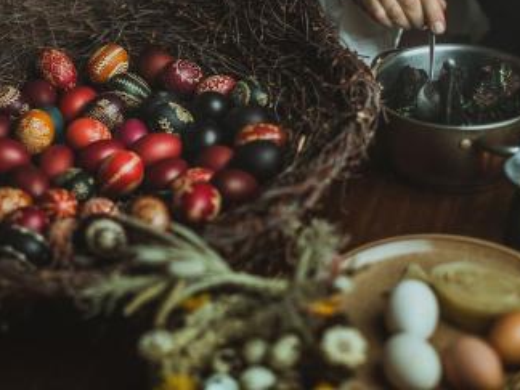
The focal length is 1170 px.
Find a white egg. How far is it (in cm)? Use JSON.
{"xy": [413, 308], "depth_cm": 109.6}
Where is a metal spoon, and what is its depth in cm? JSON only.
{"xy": [429, 87], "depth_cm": 130.7}
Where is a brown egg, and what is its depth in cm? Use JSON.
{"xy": [517, 336], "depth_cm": 107.3}
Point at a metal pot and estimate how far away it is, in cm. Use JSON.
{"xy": [455, 140], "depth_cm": 122.2}
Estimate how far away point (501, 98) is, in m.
1.295
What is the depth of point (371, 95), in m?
1.212
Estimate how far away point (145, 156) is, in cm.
129.8
